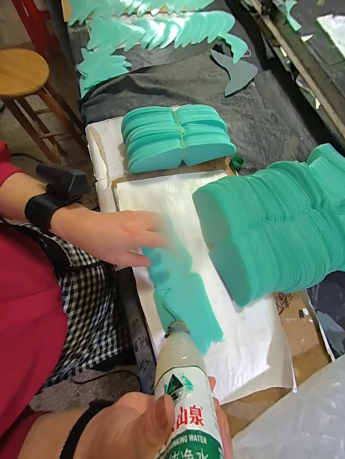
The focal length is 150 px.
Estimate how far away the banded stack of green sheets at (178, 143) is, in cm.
34.1
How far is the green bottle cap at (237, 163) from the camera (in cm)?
37.3
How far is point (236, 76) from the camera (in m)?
0.43
